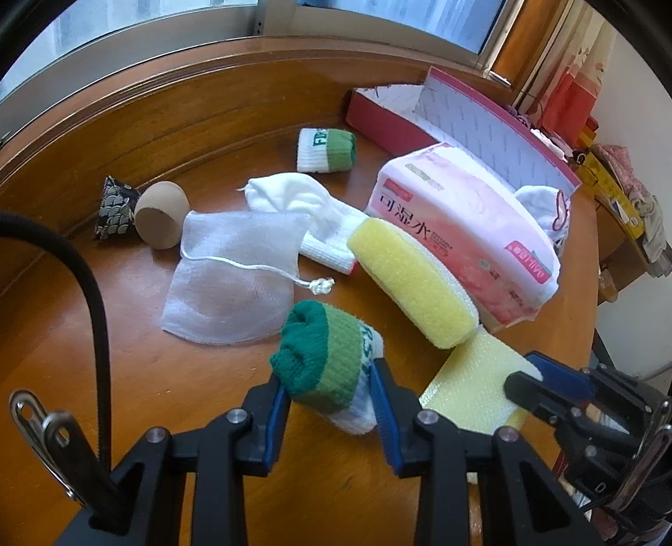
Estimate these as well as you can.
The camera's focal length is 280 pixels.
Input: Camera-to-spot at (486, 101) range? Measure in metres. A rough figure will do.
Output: I'd estimate 0.28 meters.
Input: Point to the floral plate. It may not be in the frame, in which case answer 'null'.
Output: null
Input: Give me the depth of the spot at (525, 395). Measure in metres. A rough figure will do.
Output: Around 0.11 meters.
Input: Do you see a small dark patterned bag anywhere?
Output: yes
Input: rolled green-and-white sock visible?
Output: yes
